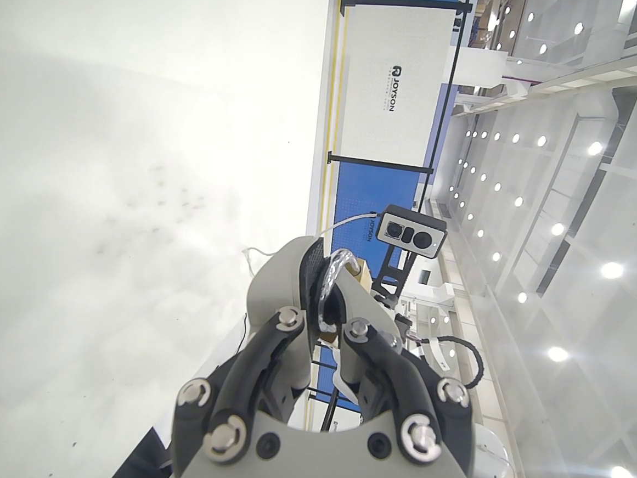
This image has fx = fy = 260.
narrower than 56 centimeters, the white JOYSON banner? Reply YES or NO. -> NO
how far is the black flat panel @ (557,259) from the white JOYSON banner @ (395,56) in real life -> 436.4 centimeters
